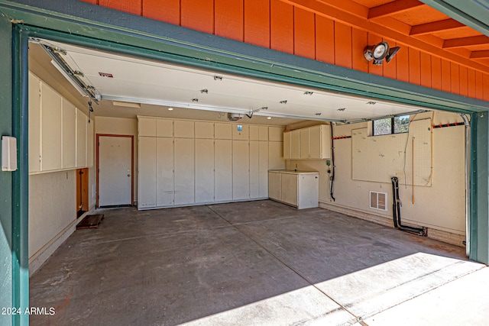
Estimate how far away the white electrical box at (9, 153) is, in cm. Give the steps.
Endpoints: (9, 136), (9, 171)
Actual size ≈ 14.5 cm
Size in the image = 171 - 136 = 35 px
Focal length ≈ 220 px
Depth = focal length · actual size / size in the image = 220 · 14.5 / 35 = 91.1 cm
